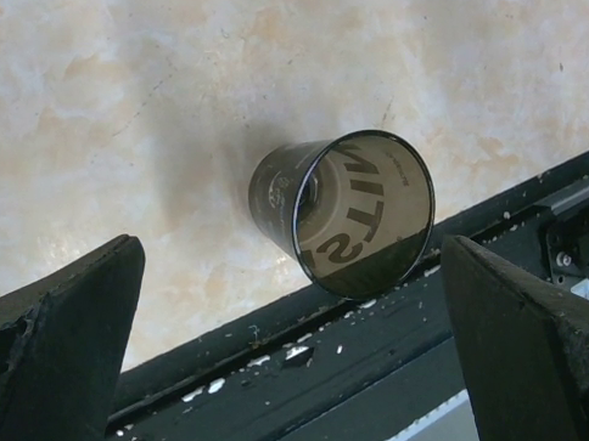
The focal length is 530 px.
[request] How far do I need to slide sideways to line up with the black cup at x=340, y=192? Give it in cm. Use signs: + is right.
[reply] 3.3
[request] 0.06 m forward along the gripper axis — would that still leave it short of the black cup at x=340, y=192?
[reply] Yes.
